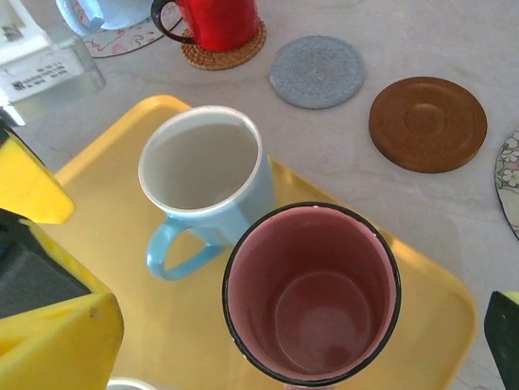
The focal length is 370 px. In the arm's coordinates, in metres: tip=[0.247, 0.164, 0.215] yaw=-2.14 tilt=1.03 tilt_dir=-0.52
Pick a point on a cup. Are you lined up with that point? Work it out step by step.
Cup: pixel (312, 288)
Where the gripper would land, going straight down: (323, 372)
Offset right in the picture ≈ -0.006 m
Offset up in the picture ≈ 0.058 m
Picture right, in the arm's axes = (cos(yaw), sin(yaw)) = (cos(-2.14), sin(-2.14)) = (-0.539, -0.842)
Picture up, in the arm's axes = (-sin(yaw), cos(yaw)) = (0.842, -0.539)
Move = offset right × picture right + offset up × picture up = -0.006 × (-0.539, -0.842) + 0.058 × (0.842, -0.539) = (0.052, -0.026) m
Target = tip + move = (0.247, 0.164) + (0.052, -0.026) = (0.299, 0.138) m
Length of the move = √(0.052² + (-0.026)²) = 0.058 m
Lined up (within 0.02 m)? 0.058 ≥ 0.02, so no
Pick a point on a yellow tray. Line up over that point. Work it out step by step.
Yellow tray: pixel (177, 343)
Where the gripper would land, going straight down: (323, 372)
Offset right in the picture ≈ -0.111 m
Offset up in the picture ≈ 0.021 m
Picture right, in the arm's axes = (cos(yaw), sin(yaw)) = (cos(-2.14), sin(-2.14)) = (-0.539, -0.842)
Picture up, in the arm's axes = (-sin(yaw), cos(yaw)) = (0.842, -0.539)
Move = offset right × picture right + offset up × picture up = -0.111 × (-0.539, -0.842) + 0.021 × (0.842, -0.539) = (0.078, 0.082) m
Target = tip + move = (0.247, 0.164) + (0.078, 0.082) = (0.325, 0.246) m
Length of the move = √(0.078² + 0.082²) = 0.113 m
Already lined up (within 0.02 m)? 0.113 ≥ 0.02, so no
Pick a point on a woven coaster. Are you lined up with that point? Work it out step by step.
Woven coaster: pixel (202, 59)
Where the gripper would land, going straight down: (323, 372)
Offset right in the picture ≈ -0.130 m
Offset up in the picture ≈ 0.327 m
Picture right, in the arm's axes = (cos(yaw), sin(yaw)) = (cos(-2.14), sin(-2.14)) = (-0.539, -0.842)
Picture up, in the arm's axes = (-sin(yaw), cos(yaw)) = (0.842, -0.539)
Move = offset right × picture right + offset up × picture up = -0.130 × (-0.539, -0.842) + 0.327 × (0.842, -0.539) = (0.345, -0.067) m
Target = tip + move = (0.247, 0.164) + (0.345, -0.067) = (0.592, 0.097) m
Length of the move = √(0.345² + (-0.067)²) = 0.351 m
Lined up (within 0.02 m)? 0.351 ≥ 0.02, so no
